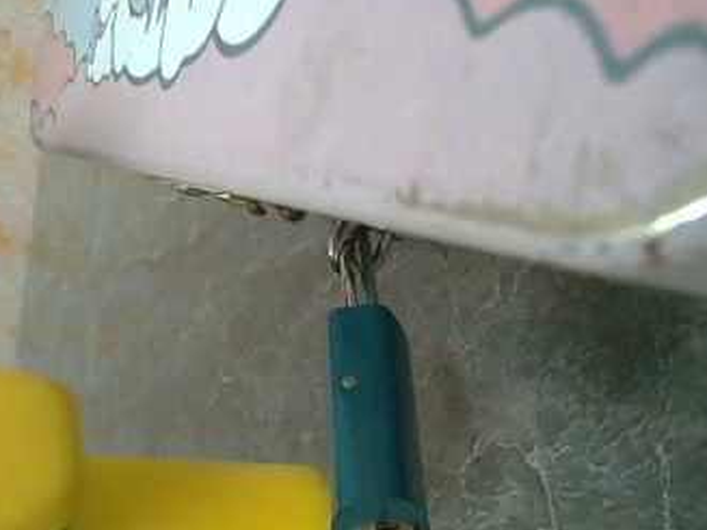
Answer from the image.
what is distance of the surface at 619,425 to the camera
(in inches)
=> 4.8
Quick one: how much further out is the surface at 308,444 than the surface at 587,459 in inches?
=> 3.3
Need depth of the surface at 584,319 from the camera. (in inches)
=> 5.2
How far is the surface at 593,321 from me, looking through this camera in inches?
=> 5.2
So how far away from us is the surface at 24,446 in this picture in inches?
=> 3.3
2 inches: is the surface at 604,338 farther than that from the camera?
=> yes
